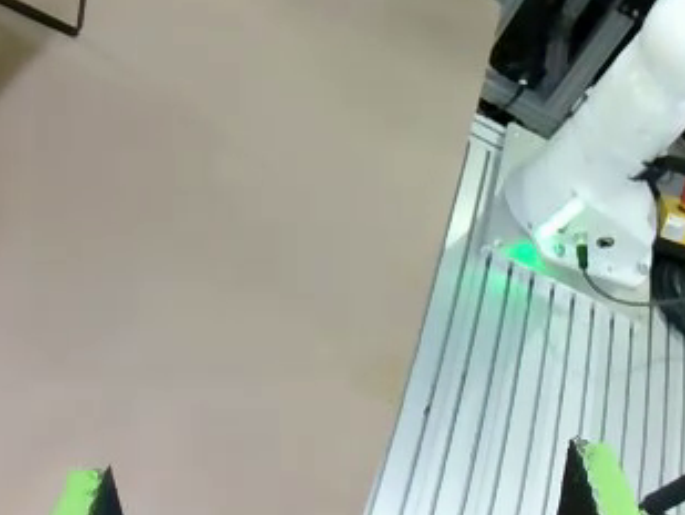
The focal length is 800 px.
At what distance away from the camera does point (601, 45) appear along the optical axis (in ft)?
6.81

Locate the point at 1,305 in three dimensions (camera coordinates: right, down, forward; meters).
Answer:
(-0.244, 0.035, 0.542)

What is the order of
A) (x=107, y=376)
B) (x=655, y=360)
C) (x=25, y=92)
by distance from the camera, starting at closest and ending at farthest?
(x=107, y=376), (x=25, y=92), (x=655, y=360)

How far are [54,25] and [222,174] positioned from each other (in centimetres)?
22.5

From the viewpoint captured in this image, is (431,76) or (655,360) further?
(655,360)

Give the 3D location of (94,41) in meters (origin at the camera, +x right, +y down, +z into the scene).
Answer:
(-0.233, -0.204, 0.716)

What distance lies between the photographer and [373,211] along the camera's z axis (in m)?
0.73

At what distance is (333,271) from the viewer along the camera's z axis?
0.67 m

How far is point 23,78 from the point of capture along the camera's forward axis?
0.66 m

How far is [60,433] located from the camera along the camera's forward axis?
51.0 cm

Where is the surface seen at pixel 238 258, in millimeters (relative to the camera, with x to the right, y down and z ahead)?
(-83, 1, 643)

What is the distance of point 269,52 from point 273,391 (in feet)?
1.22

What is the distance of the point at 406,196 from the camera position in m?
0.75

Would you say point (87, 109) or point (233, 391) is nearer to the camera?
point (233, 391)

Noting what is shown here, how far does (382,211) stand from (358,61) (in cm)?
20.0

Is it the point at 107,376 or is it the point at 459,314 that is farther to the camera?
the point at 459,314

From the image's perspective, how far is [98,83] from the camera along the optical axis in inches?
27.15

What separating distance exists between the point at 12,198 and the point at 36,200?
0.02 metres

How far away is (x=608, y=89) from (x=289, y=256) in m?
0.44

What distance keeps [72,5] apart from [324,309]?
0.39m

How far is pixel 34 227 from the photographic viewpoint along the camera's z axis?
587 mm

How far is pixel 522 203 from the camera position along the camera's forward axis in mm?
984

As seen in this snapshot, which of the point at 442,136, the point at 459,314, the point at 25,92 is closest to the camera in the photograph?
the point at 25,92
